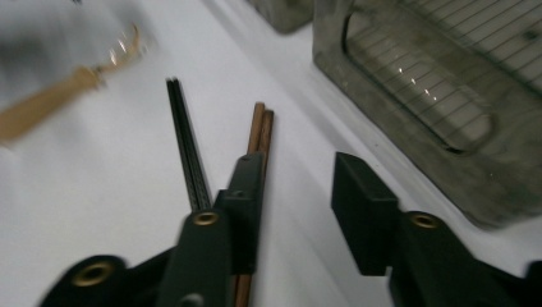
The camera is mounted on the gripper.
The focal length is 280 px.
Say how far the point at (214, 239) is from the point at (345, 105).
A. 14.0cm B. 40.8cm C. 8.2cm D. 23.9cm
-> A
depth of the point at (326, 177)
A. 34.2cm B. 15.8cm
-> B
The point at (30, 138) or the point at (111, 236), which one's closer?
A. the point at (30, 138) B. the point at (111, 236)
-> B
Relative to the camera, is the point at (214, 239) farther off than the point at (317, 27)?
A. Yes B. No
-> B
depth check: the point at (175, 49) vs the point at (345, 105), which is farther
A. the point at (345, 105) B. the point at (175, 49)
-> B
